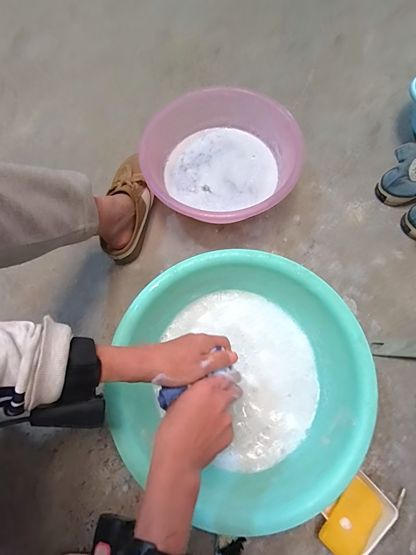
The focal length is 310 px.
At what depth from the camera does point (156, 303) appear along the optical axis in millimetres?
482

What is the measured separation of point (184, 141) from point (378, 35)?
0.681 metres

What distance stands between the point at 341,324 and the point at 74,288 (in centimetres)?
49.7

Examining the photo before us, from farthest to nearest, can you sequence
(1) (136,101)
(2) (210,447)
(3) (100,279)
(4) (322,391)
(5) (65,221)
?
(1) (136,101), (3) (100,279), (4) (322,391), (5) (65,221), (2) (210,447)

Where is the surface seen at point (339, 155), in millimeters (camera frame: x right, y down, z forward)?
(301, -280, 704)

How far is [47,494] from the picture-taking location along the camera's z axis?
50.5 cm

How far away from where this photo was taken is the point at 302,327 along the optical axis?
1.772 feet

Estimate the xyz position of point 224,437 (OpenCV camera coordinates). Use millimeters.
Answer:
(17, 170, 326)

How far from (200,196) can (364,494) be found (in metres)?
0.590

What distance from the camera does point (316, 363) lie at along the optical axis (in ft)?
1.728

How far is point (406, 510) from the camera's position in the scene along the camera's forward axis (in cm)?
48.6

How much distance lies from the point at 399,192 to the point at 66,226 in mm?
636

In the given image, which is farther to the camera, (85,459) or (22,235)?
(85,459)

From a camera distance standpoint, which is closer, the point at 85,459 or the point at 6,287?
the point at 85,459

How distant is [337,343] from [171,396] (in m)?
0.280

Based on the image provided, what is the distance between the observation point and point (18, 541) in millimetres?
487

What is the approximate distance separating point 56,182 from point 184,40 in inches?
26.48

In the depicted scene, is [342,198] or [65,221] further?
[342,198]

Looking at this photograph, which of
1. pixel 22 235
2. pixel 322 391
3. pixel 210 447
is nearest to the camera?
pixel 210 447

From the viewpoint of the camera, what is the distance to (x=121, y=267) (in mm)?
630

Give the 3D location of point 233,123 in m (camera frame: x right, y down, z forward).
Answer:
(0.057, -0.343, 0.685)

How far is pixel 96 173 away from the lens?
28.35 inches

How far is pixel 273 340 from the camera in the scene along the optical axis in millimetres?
543
